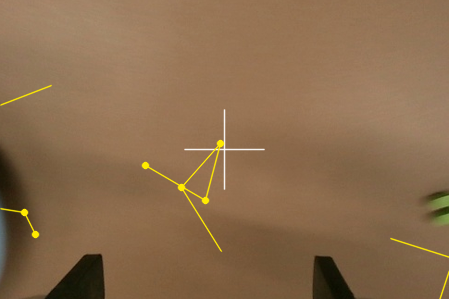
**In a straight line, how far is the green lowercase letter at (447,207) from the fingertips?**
22.0 centimetres

